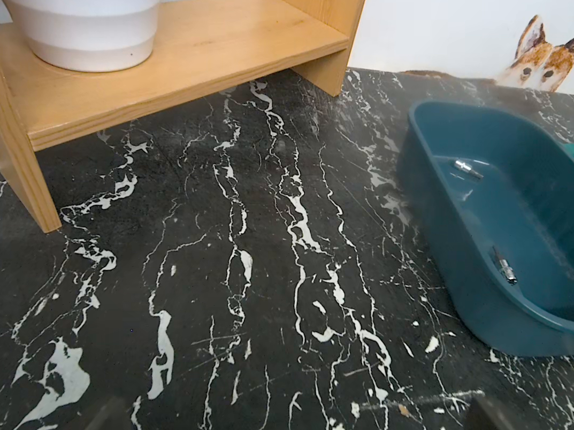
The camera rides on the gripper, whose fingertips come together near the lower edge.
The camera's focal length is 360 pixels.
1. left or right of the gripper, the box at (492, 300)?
Right, no doubt.
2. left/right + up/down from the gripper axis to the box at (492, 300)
It's 129 millimetres to the right and 69 millimetres down.
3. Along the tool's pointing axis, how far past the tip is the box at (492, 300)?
About 126 millimetres along the axis.
